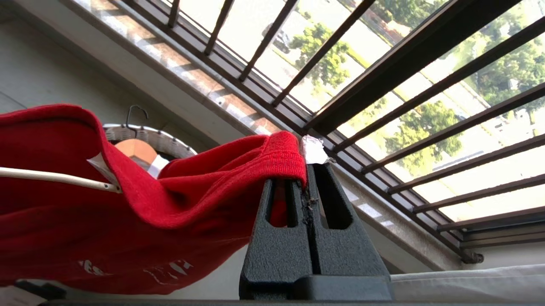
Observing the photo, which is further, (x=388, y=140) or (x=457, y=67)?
(x=388, y=140)

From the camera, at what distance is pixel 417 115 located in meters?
0.77

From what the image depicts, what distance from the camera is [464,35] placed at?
22.78 inches

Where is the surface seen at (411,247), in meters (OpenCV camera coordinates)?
(0.500, 0.344, 1.004)

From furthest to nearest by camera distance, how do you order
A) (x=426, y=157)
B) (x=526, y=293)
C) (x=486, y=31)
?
1. (x=426, y=157)
2. (x=486, y=31)
3. (x=526, y=293)

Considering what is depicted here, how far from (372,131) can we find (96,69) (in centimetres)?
94.1

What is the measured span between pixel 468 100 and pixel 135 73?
96.3cm

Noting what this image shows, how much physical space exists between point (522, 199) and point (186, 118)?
3.613 ft

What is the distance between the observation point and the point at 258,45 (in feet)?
2.63

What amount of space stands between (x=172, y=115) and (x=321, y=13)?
23.92 inches

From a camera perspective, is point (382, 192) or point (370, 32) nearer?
point (370, 32)

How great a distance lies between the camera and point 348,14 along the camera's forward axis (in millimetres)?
656

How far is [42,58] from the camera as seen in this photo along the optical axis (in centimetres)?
90.1

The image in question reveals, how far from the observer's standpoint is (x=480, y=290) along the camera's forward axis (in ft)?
1.51

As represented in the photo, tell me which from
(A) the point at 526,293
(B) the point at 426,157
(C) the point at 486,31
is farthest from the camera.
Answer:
(B) the point at 426,157

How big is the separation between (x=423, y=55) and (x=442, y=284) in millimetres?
491

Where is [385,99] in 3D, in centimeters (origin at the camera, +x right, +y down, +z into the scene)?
(31.0, -15.3, 77.6)

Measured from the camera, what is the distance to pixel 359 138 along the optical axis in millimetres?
853

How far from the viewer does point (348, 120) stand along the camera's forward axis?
843 millimetres

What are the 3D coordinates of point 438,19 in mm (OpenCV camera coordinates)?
(341, -281, 573)

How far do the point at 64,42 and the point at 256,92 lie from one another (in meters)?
0.67

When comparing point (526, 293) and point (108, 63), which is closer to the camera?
point (526, 293)

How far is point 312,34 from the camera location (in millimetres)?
725
